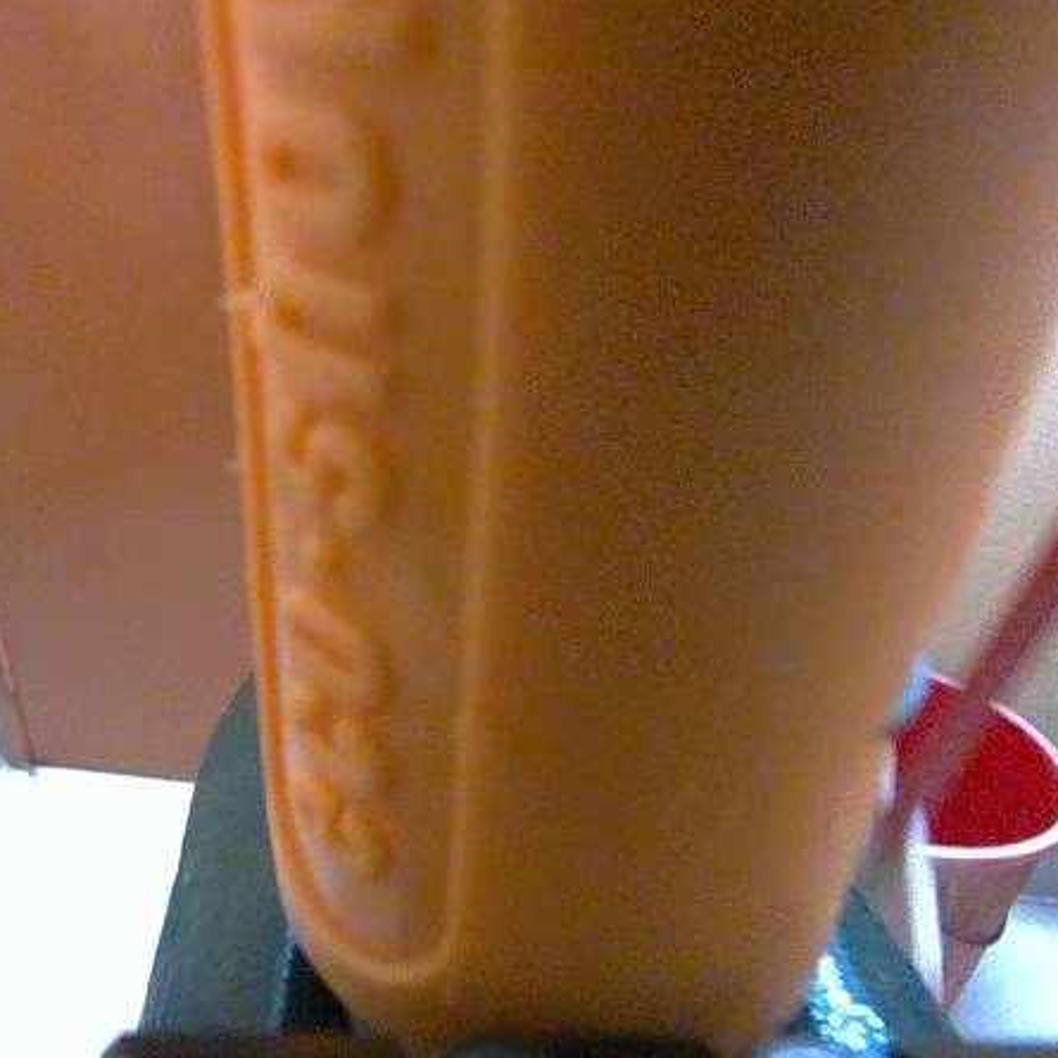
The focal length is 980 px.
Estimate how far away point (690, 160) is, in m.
0.046
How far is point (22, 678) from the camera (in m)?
1.232
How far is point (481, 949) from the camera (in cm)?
6.6
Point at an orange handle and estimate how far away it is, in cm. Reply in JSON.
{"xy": [609, 443], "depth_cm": 5.2}
